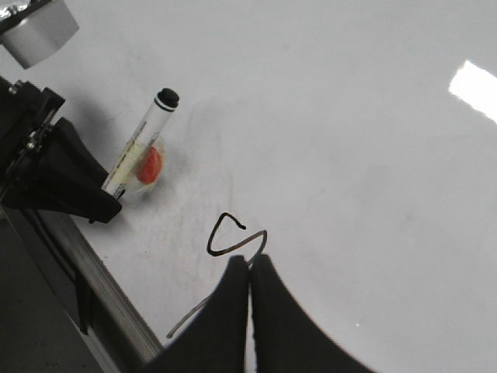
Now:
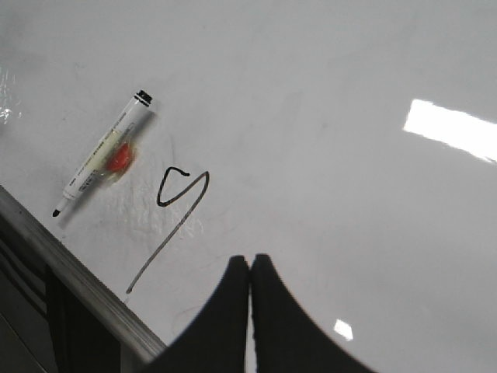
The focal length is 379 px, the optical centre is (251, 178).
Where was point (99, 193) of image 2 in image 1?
[145, 219]
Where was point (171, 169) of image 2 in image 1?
[226, 216]
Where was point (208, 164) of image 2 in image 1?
[267, 222]
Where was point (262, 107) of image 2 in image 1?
[339, 172]
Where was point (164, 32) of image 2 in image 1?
[235, 41]
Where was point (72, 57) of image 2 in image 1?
[125, 44]
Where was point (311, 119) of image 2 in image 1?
[394, 204]
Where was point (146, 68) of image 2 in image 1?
[209, 83]
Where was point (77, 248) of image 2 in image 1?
[119, 273]
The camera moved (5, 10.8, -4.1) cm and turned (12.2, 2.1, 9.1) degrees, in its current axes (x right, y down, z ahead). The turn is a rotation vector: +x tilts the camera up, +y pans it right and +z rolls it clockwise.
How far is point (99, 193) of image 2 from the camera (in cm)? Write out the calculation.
Same point in image 1: (145, 219)
Lens distortion: small
Corrected for the turn = (145, 219) rotated by (-12.2, -2.1, -9.1) degrees = (139, 323)
Disparity in y = 323 - 193 = 130 px
Pixels from centre = 323 - 178 = 145 px
Depth = (focal length * move down - pixels from centre * move ahead) / disparity = (379 * 10.8 - 145 * (-4.1)) / 130 = (4093.2 - (-594.5)) / 130 = 4687.7 / 130 = 36.1 cm
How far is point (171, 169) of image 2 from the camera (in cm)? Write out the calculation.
Same point in image 1: (226, 216)
Lens distortion: small
Corrected for the turn = (226, 216) rotated by (-12.2, -2.1, -9.1) degrees = (224, 305)
Disparity in y = 305 - 169 = 136 px
Pixels from centre = 305 - 178 = 127 px
Depth = (focal length * move down - pixels from centre * move ahead) / disparity = (379 * 10.8 - 127 * (-4.1)) / 136 = (4093.2 - (-520.7)) / 136 = 4613.9 / 136 = 33.9 cm
